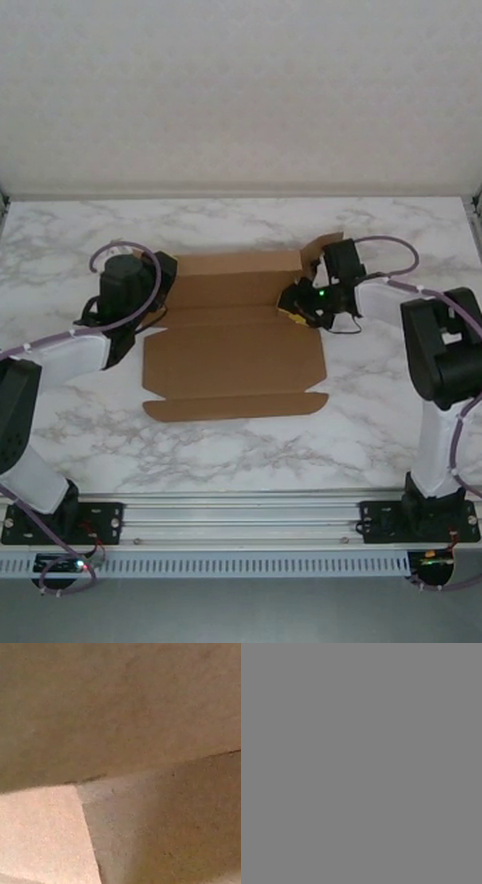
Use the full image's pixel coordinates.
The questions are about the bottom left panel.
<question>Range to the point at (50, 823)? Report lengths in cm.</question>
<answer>16.3 cm</answer>
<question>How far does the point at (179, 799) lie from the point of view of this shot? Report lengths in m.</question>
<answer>0.088 m</answer>
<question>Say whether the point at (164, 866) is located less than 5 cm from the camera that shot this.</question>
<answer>No</answer>
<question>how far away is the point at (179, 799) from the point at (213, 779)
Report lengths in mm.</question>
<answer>8 mm</answer>
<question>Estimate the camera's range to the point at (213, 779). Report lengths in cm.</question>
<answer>8.3 cm</answer>
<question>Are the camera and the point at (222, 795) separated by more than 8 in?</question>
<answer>No</answer>
